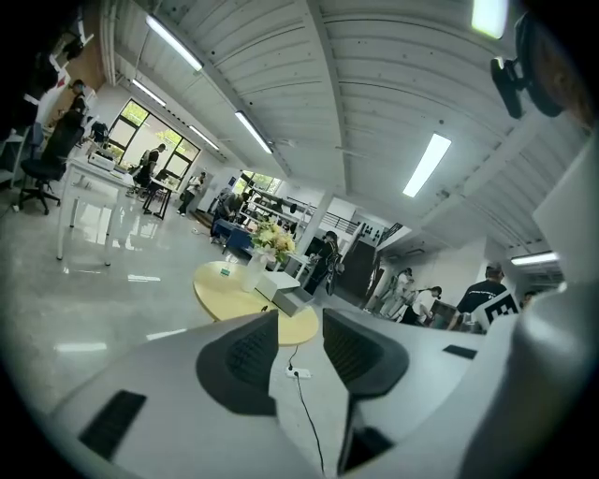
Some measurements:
Which is the more faraway one, the spot at pixel 194,250 or the spot at pixel 376,195?
1) the spot at pixel 194,250 2) the spot at pixel 376,195
2
Which is the more faraway one, the spot at pixel 305,111 or the spot at pixel 420,178?
1) the spot at pixel 305,111 2) the spot at pixel 420,178
1
Which is the more faraway one, the spot at pixel 393,199 or the spot at pixel 408,135?
1) the spot at pixel 408,135 2) the spot at pixel 393,199
2
Depth reading at the spot at pixel 372,133?
1) 6.29 metres 2) 3.19 metres 3) 1.62 metres
3
